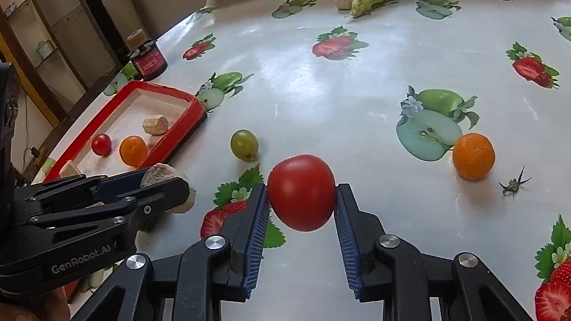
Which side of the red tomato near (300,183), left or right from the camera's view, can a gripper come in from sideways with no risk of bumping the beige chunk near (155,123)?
right
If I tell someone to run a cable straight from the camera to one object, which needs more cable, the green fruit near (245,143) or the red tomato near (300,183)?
the green fruit
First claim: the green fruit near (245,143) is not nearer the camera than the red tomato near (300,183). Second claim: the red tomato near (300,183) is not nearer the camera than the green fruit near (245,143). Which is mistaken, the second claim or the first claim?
the second claim
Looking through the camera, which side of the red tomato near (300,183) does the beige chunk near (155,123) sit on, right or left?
left
